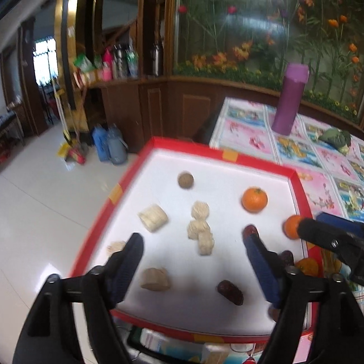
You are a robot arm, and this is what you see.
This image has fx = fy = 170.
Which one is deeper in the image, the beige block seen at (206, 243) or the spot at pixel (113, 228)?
The spot at pixel (113, 228)
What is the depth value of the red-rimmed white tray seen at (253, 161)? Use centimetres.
27.6cm
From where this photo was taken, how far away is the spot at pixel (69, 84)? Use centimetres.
137.3cm
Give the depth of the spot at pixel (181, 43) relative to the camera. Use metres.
1.083m
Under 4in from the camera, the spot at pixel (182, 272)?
No
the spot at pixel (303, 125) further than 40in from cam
No
